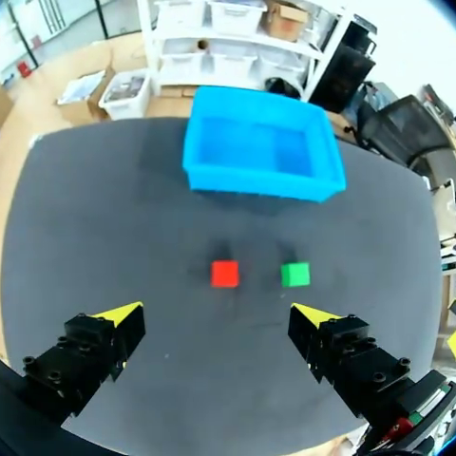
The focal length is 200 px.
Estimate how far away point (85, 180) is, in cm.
28.4
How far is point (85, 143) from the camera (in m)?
0.30
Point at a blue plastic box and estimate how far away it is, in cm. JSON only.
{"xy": [253, 142], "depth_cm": 32.3}
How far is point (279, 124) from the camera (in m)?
0.33
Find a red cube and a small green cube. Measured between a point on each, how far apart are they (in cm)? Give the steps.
Red cube: pixel (225, 277), depth ~ 24.2 cm
Small green cube: pixel (295, 273), depth ~ 25.1 cm
Difference across the image ~ 9.5 cm
Depth difference = 25.1 - 24.2 = 0.9 cm
Total distance = sqrt(difference across the image**2 + depth difference**2) = sqrt(9.5**2 + 0.9**2) = 9.5 cm
